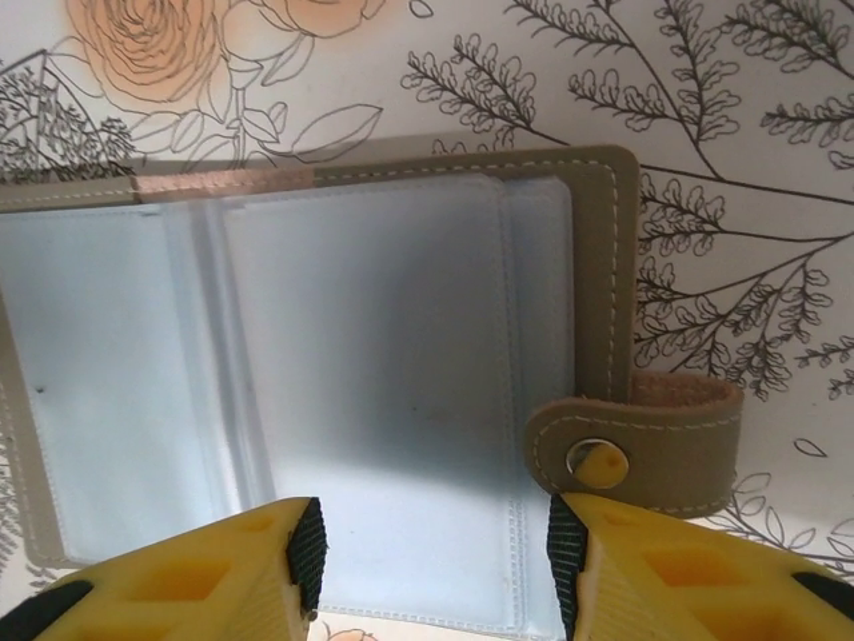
Please say distance from gripper finger tip until the small case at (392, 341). Give it in metres.
Answer: 0.034 metres
